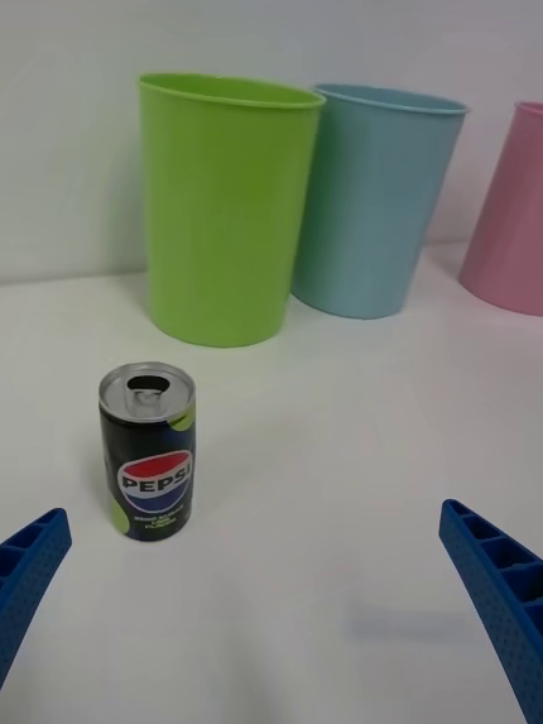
Input: The can seen at (148, 451) further away than the surface at (328, 126)?
1: No 2: Yes
Output: 1: No
Input: depth of the surface at (407, 118)
1: 8 in 2: 18 in
Output: 2: 18 in
Input: Out of the surface at (227, 720) and the surface at (130, 241), which is closer in?
1: the surface at (227, 720) 2: the surface at (130, 241)
Output: 1: the surface at (227, 720)
